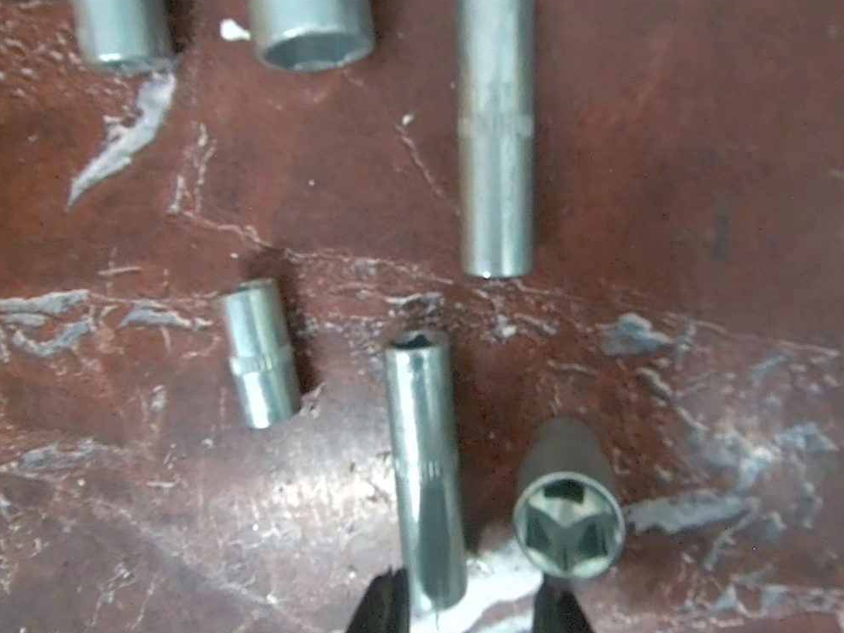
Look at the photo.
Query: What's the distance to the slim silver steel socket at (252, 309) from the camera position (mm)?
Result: approximately 103mm
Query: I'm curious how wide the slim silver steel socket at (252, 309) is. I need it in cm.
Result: approximately 1.1cm
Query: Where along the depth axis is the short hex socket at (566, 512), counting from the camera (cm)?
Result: approximately 9.3cm
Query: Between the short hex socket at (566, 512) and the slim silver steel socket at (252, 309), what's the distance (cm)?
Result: approximately 6.3cm
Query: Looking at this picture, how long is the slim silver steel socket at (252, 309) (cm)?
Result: approximately 2.4cm
